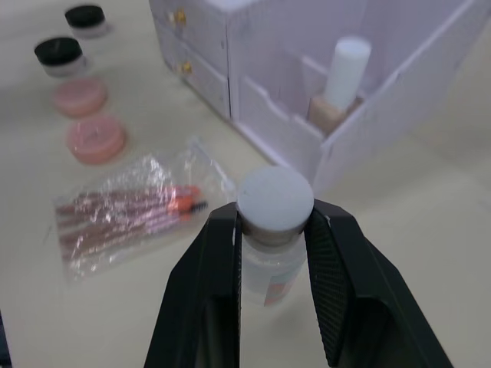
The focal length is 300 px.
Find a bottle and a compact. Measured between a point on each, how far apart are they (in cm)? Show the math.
Bottle: pixel (275, 201), depth: about 8.9 cm
Compact: pixel (86, 19), depth: about 42.9 cm
Offset across the image: about 33.4 cm
Depth offset = 42.9 - 8.9 = 34.0 cm
Straight-line distance = sqrt(offset across the image^2 + depth offset^2) = sqrt(33.4^2 + 34.0^2) = 47.7 cm
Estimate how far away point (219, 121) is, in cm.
33.7
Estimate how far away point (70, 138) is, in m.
0.305
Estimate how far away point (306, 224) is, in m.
0.092
